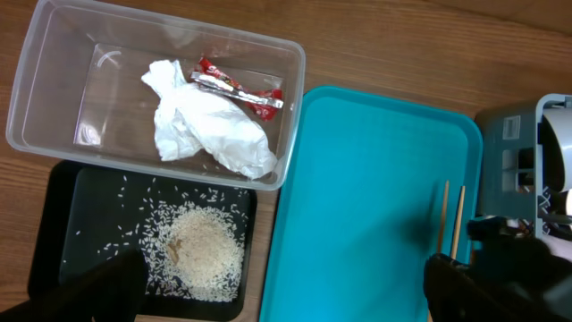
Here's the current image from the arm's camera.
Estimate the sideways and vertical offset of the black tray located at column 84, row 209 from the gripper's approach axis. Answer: left 28.7 cm, then down 16.7 cm
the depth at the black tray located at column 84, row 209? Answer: 40.5 cm
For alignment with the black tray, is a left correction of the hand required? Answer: yep
